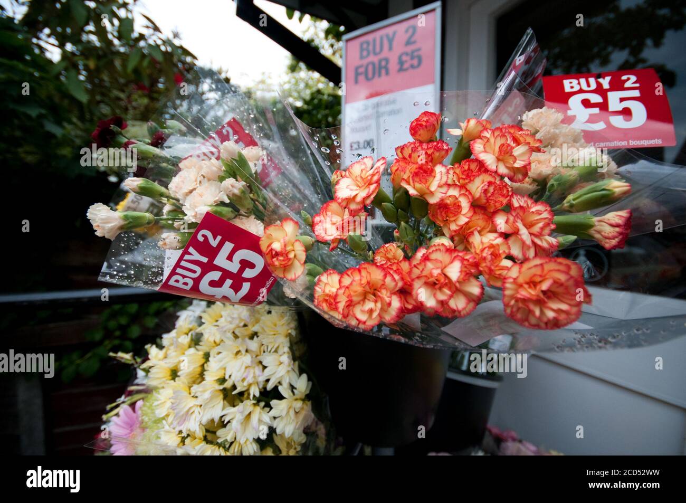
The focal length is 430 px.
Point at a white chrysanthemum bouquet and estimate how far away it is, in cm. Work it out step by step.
Position in the image: (220, 389)
Endpoints: (105, 416), (306, 375)
Size in the image = √((306 − 105)² + (416 − 375)²) = 205 px
True size ≈ 22.1 cm
Distance = focal length × true size / size in the image = 430 × 22.1 / 205 = 46.4 cm
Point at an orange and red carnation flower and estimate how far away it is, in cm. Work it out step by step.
Position in the image: (544, 293)
Endpoints: (503, 295), (587, 290)
Size in the image = √((587 − 503)² + (295 − 290)²) = 84 px
True size ≈ 6.2 cm
Distance = focal length × true size / size in the image = 430 × 6.2 / 84 = 31.7 cm
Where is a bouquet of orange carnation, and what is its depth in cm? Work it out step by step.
Position in the image: (459, 230)
Endpoints: (267, 257), (630, 216)
Size in the image = √((630 − 267)² + (257 − 216)²) = 365 px
True size ≈ 30.1 cm
Distance = focal length × true size / size in the image = 430 × 30.1 / 365 = 35.5 cm
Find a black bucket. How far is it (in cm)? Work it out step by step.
Position in the image: (374, 383)
Endpoints: (303, 331), (434, 420)
Size in the image = √((434 − 303)² + (420 − 331)²) = 158 px
True size ≈ 17.7 cm
Distance = focal length × true size / size in the image = 430 × 17.7 / 158 = 48.2 cm
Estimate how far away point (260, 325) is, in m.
0.47
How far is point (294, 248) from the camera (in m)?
0.37
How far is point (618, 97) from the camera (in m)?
0.48
